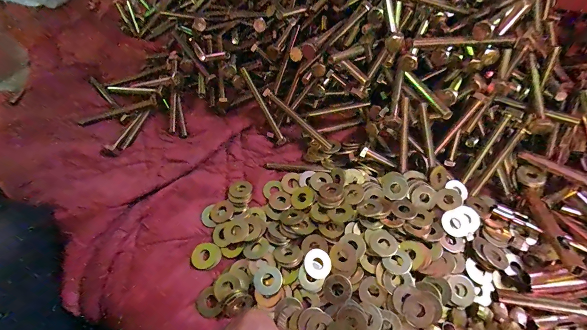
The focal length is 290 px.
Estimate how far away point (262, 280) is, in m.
0.25
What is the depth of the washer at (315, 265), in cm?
25.5
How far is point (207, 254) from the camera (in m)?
0.27
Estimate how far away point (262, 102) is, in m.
0.34
